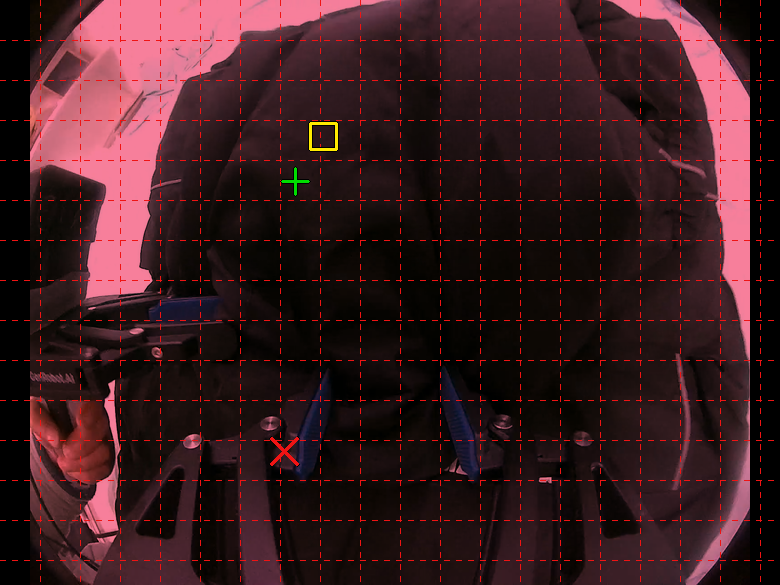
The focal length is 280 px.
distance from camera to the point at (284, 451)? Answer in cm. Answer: 6.9
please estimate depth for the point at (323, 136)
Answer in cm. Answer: 8.7
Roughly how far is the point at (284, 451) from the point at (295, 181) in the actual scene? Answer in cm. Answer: 9.1
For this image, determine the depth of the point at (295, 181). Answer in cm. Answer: 9.2
